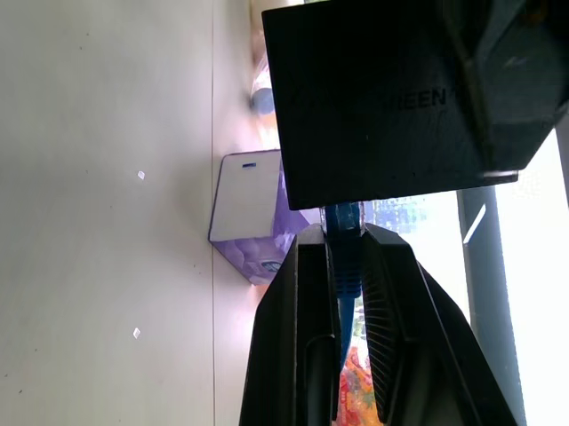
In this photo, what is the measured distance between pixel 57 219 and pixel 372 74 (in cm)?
16.5

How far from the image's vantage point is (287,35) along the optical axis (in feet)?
0.245

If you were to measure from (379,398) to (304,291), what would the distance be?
0.028 m

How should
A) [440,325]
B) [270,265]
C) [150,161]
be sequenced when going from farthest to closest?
[270,265]
[150,161]
[440,325]

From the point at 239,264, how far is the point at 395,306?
1.156 feet

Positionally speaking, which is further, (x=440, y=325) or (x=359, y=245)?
(x=359, y=245)

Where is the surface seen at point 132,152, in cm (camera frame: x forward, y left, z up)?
(24.3, 10.2, 4.2)

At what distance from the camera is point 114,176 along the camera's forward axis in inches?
8.66

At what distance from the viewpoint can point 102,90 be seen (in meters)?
0.213

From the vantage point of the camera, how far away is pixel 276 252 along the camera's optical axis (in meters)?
0.360

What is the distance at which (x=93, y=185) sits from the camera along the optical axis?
0.200 m

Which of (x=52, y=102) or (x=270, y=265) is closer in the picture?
(x=52, y=102)

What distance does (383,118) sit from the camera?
74 millimetres

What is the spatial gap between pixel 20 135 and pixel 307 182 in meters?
0.147

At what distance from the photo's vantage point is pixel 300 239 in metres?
0.082

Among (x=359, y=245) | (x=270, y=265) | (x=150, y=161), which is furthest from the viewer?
(x=270, y=265)

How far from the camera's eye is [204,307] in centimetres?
33.3

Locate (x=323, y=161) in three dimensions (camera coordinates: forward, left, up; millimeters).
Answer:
(76, -9, 11)

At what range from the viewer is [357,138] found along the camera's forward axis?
0.075 m

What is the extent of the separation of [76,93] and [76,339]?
0.131 meters

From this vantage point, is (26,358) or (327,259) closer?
(327,259)

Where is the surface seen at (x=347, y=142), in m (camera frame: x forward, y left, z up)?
(0.076, -0.014, 0.015)
